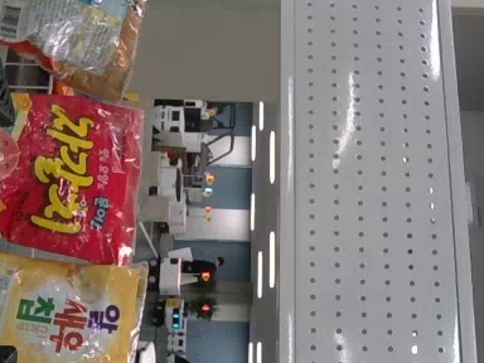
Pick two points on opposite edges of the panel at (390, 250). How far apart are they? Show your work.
Actual span ≈ 18.7 cm
Edges: (281, 252), (469, 250)
Span in the image = √((469 - 281)² + (252 - 250)²) = 188 px
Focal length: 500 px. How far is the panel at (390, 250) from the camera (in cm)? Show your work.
Distance from the camera = focal length × actual span / span in the image = 500 × 18.7 / 188 = 49.7 cm
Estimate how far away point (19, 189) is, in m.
0.427
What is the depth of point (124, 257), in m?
0.472
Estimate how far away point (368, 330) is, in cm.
47.3
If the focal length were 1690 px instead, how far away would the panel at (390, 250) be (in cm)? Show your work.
Distance from the camera = focal length × actual span / span in the image = 1690 × 18.7 / 188 = 168.1 cm
